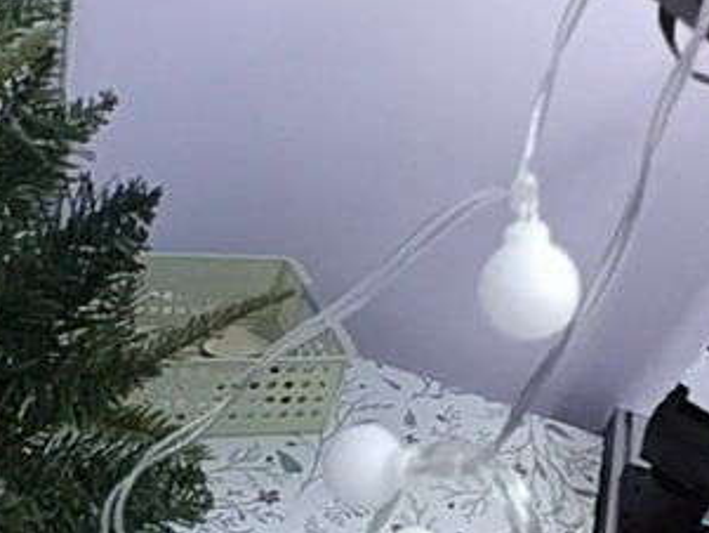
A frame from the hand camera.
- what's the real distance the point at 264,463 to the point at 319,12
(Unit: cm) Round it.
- 46 cm
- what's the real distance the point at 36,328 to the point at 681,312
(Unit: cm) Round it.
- 68 cm
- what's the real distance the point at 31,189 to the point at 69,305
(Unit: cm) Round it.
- 5 cm
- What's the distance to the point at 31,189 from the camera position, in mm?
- 266 mm
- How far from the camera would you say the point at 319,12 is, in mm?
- 813 mm
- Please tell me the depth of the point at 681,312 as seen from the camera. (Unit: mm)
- 793 mm
